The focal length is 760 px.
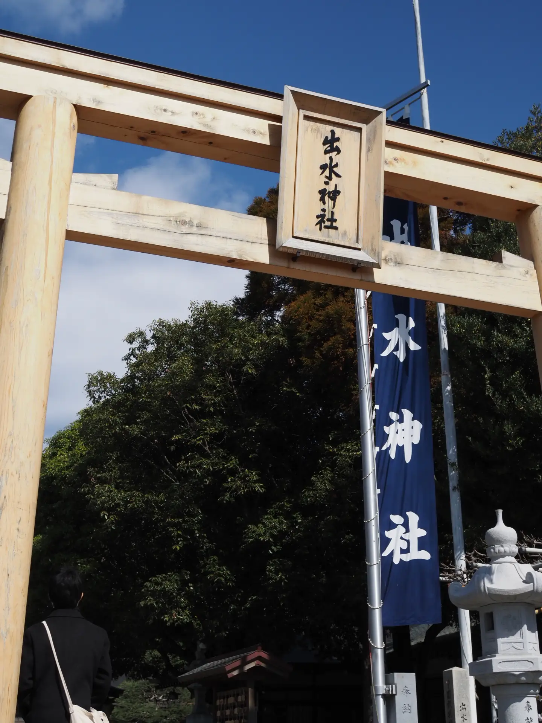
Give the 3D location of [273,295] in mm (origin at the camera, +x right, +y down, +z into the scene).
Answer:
(63, -1490, 16938)

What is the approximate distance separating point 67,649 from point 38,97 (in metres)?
3.10

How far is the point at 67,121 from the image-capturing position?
175 inches

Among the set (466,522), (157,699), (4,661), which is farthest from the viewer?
(157,699)

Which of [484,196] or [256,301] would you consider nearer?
[484,196]

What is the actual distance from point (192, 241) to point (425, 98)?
9817mm

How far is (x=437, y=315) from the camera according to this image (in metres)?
11.5

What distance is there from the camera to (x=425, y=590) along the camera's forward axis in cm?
874

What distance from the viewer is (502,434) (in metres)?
10.6

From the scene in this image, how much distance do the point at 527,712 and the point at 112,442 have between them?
12388 millimetres

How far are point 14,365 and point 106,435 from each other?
12.4 meters

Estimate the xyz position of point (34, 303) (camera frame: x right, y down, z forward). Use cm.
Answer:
(-125, -31, 399)

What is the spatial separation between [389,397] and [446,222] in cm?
699

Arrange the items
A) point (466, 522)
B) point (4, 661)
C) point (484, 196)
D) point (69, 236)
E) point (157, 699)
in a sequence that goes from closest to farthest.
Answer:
point (4, 661) → point (69, 236) → point (484, 196) → point (466, 522) → point (157, 699)

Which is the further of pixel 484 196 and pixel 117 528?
pixel 117 528

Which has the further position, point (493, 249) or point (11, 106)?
point (493, 249)

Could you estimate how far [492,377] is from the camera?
10953 millimetres

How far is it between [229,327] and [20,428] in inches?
485

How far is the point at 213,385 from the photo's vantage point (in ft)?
50.5

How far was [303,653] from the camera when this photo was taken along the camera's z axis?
1906 cm

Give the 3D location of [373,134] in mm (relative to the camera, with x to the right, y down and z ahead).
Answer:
(686, -1524, 5066)

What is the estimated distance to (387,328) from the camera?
387 inches

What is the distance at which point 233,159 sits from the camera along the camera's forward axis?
5031mm
